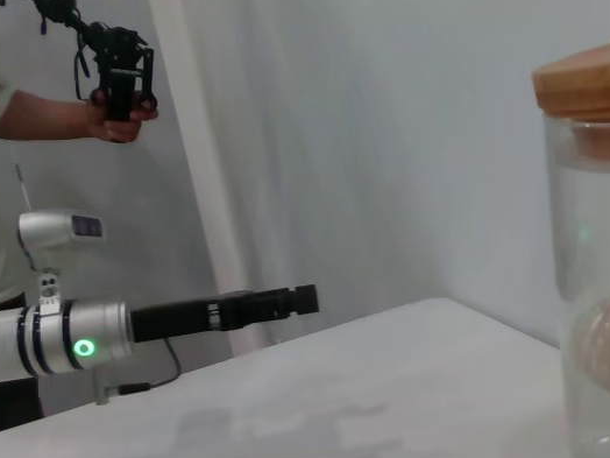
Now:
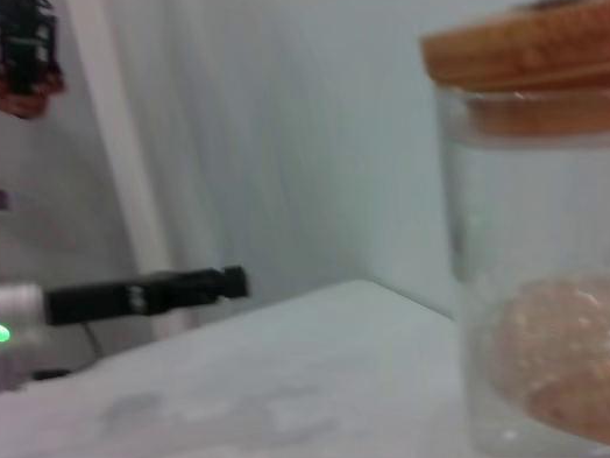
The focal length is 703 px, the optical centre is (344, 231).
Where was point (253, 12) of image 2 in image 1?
[332, 42]
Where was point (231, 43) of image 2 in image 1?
[310, 72]
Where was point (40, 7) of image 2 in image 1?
[138, 43]
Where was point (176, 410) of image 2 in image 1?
[251, 427]
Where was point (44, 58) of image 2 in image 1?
[141, 88]
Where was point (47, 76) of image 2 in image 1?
[143, 103]
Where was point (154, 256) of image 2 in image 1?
[232, 276]
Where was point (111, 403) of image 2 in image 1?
[190, 417]
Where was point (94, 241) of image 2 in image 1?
[176, 260]
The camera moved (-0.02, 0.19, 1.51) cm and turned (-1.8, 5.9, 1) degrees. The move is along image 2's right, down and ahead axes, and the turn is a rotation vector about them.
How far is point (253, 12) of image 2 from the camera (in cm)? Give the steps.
Match in image 1: (332, 42)
Lens distortion: small
Without the rotation = (332, 42) rotated by (1.8, -5.9, -1) degrees = (255, 17)
Parallax in y = 17 - 12 = 5 px, too small to triangulate
Depth by eye: about 105.2 cm
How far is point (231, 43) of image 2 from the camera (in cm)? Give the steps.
Match in image 1: (310, 72)
Lens distortion: small
Without the rotation = (310, 72) rotated by (1.8, -5.9, -1) degrees = (233, 48)
Parallax in y = 48 - 43 = 5 px, too small to triangulate
Depth by eye: about 114.3 cm
